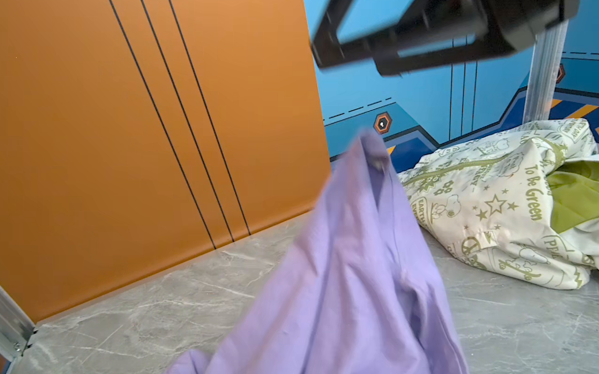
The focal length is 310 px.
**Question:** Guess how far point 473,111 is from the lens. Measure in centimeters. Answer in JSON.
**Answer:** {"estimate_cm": 75.6}

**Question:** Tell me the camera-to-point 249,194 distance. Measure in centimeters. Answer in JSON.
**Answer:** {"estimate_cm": 63.0}

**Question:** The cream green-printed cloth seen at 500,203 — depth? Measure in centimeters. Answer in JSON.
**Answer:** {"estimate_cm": 38.8}

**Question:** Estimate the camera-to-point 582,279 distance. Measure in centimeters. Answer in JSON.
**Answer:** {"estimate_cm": 35.2}

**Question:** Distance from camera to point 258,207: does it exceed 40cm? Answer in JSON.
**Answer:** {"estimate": true}

